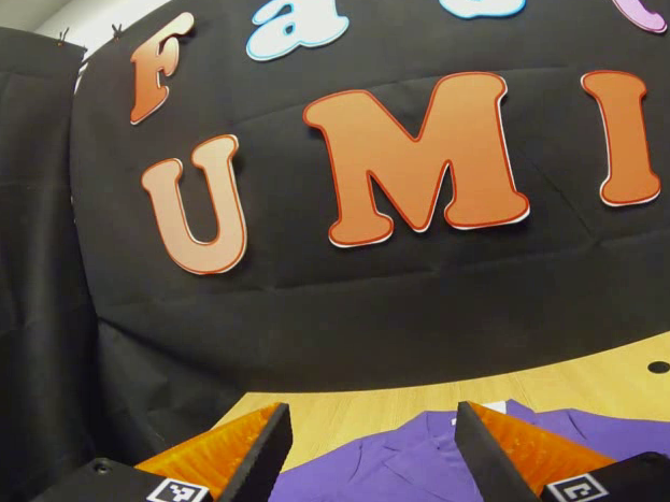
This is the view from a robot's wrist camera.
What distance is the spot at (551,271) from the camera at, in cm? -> Around 59.4 centimetres
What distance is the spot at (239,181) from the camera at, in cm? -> Around 73.5 centimetres
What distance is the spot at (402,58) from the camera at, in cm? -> Around 57.6 centimetres
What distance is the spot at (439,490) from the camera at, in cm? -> Around 38.8 centimetres
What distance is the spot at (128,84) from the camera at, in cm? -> Around 81.1 centimetres
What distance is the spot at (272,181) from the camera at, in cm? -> Around 71.3 centimetres
